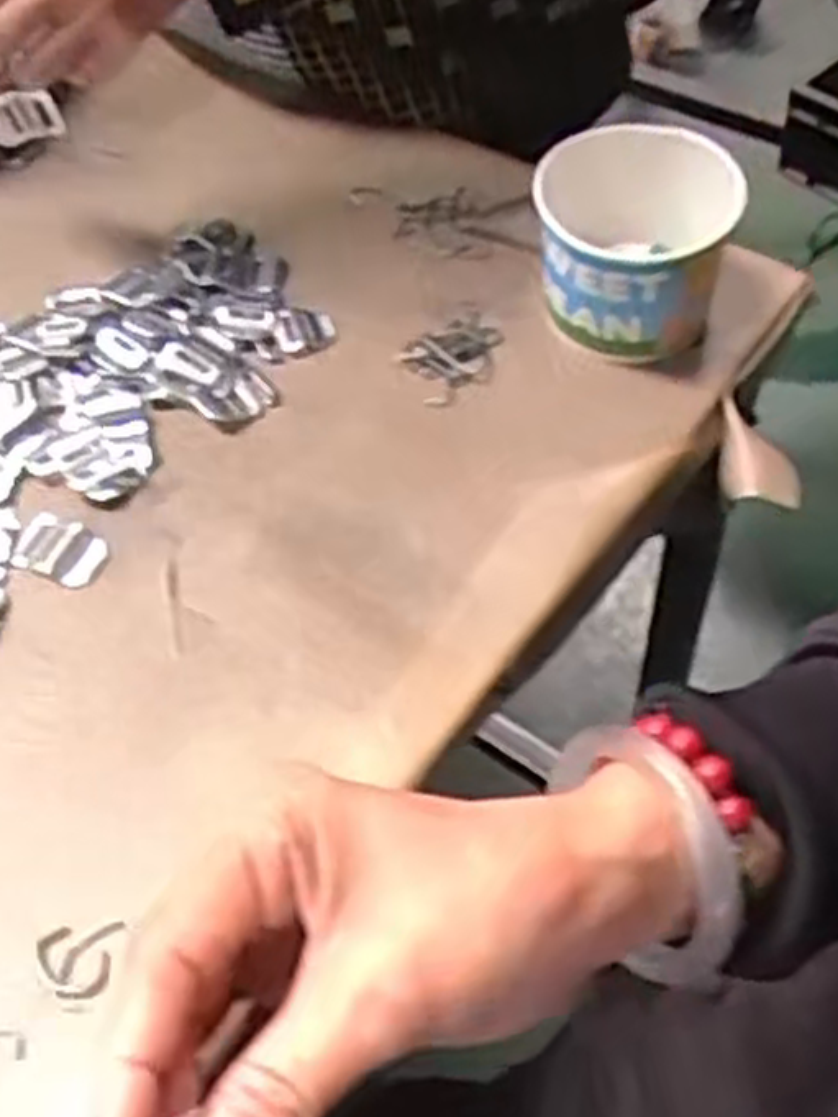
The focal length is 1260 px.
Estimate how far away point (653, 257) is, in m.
0.55
